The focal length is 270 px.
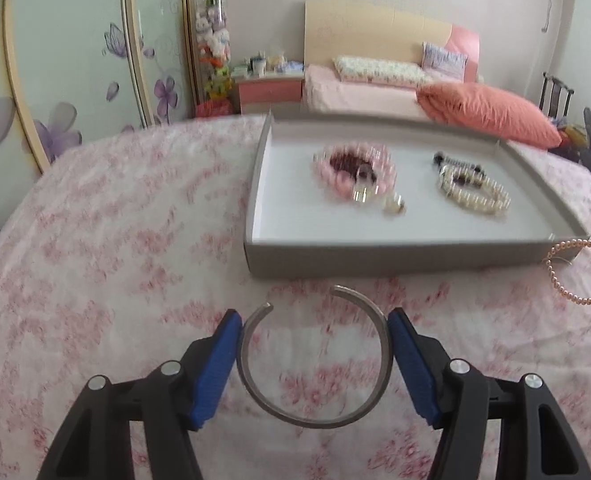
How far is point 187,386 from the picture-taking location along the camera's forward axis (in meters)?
0.07

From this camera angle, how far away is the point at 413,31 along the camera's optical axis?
4.952ft

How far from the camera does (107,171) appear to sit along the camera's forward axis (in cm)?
28.8

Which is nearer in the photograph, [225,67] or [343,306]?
[343,306]

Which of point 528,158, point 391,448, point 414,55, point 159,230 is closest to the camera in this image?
point 391,448

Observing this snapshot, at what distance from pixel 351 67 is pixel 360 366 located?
1.82 meters

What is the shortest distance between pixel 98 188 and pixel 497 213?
448mm

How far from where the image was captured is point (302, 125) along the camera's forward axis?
30.0 centimetres

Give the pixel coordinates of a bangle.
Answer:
(313, 359)

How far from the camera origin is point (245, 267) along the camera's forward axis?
0.603 feet

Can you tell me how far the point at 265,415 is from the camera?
4.65 inches

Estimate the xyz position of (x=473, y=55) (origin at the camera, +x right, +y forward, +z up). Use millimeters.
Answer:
(1458, 1544, 1593)

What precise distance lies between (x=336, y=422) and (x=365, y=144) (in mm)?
285

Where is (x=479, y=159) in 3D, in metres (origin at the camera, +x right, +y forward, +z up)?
(0.243, 0.294, 0.110)

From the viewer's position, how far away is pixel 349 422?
3.64 inches

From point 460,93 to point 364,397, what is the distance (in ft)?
4.30

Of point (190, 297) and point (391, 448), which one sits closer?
point (391, 448)

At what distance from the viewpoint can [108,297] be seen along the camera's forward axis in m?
0.17
